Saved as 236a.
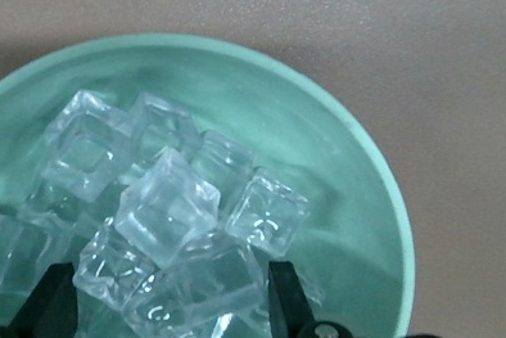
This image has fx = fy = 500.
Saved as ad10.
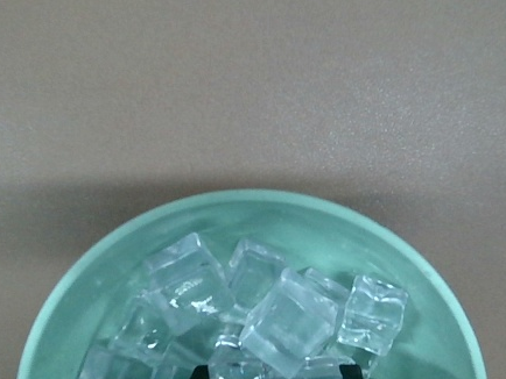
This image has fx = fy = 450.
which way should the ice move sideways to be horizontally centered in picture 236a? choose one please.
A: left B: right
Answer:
B
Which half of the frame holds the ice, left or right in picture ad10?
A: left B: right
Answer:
B
